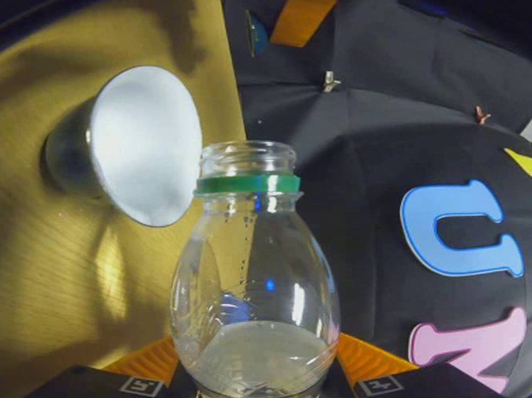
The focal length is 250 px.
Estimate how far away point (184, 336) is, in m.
0.085
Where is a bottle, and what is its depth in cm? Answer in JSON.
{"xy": [252, 298], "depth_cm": 7.9}
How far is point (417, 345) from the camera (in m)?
0.391
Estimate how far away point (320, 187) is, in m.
0.567
